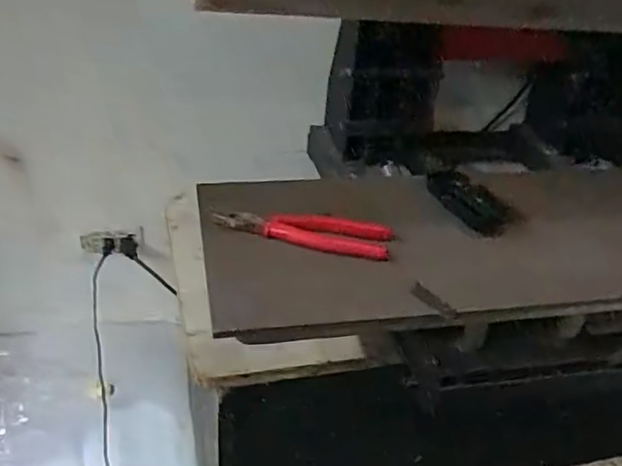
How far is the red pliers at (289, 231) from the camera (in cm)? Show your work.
Edges: (211, 213), (390, 241)
Actual span across the view ≈ 18.7 cm
Span in the image = sqrt((390 - 211)^2 + (241 - 213)^2) = 181 px
Focal length ≈ 620 px
Depth = focal length * actual span / span in the image = 620 * 18.7 / 181 = 64.1 cm
